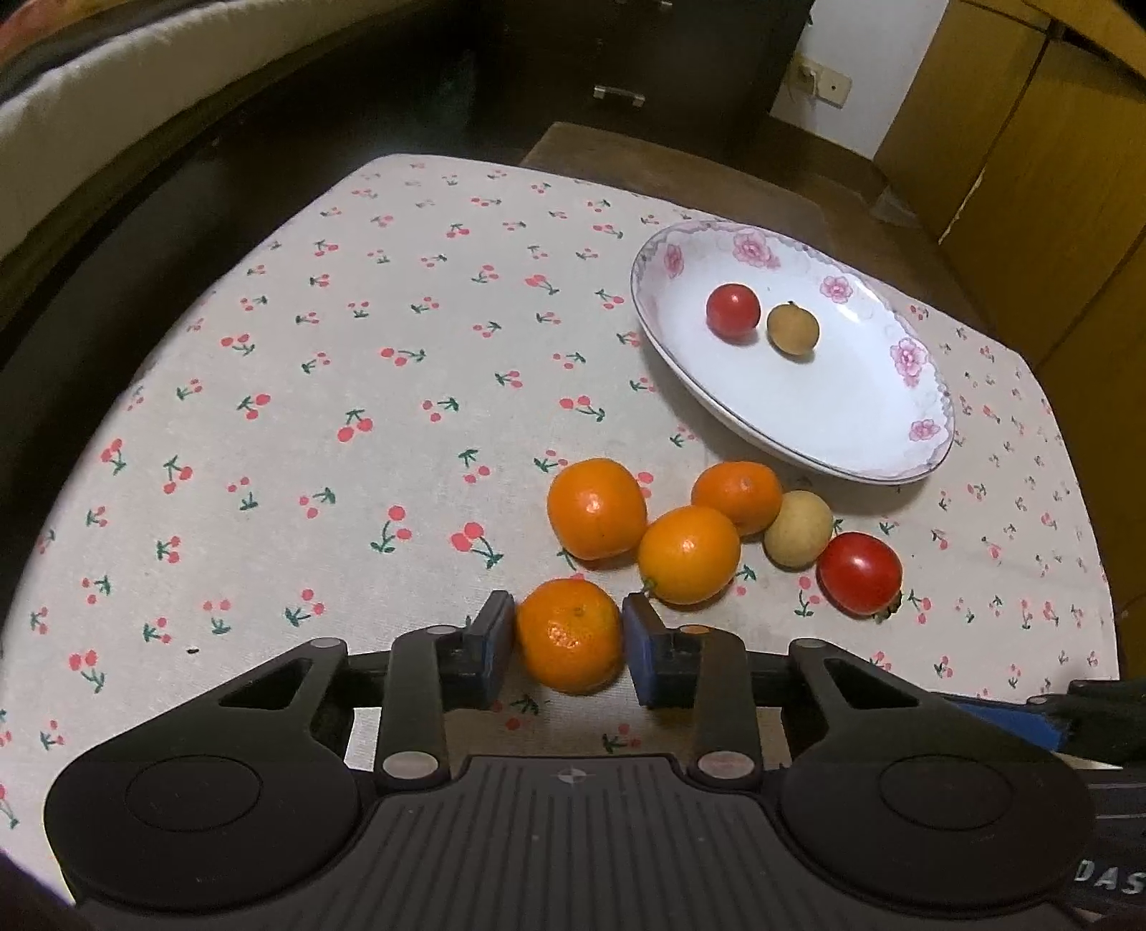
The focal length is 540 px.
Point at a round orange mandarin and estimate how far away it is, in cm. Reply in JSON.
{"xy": [570, 638], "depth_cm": 14.0}
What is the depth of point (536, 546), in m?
0.191
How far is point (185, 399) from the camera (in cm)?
18.7
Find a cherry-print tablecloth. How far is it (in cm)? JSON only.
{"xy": [323, 402], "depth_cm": 20.3}
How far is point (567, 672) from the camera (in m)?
0.140
